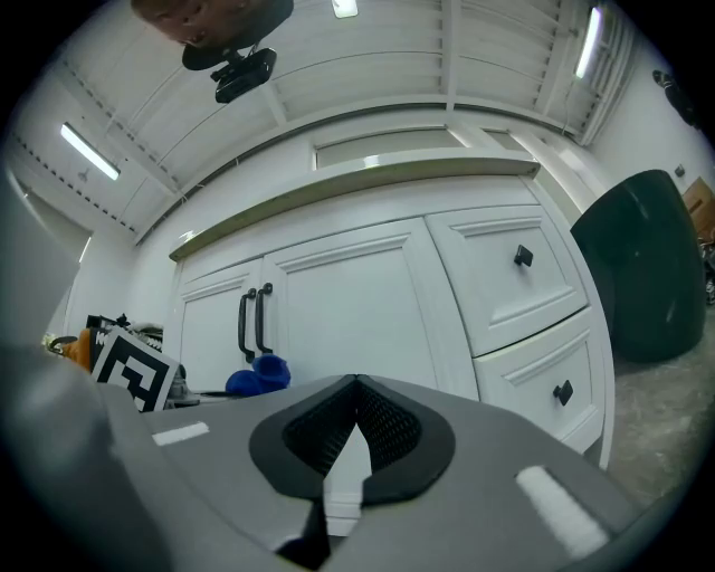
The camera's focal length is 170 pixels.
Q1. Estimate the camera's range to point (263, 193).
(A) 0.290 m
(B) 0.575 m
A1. (A) 0.290 m

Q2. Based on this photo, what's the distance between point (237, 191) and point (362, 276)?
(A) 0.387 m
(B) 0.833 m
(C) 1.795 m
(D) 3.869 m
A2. (C) 1.795 m

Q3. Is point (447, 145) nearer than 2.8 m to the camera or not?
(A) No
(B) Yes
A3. (B) Yes

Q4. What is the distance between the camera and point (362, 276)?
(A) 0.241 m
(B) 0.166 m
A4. (A) 0.241 m

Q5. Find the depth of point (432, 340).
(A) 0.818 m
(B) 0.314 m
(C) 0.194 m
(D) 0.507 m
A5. (C) 0.194 m

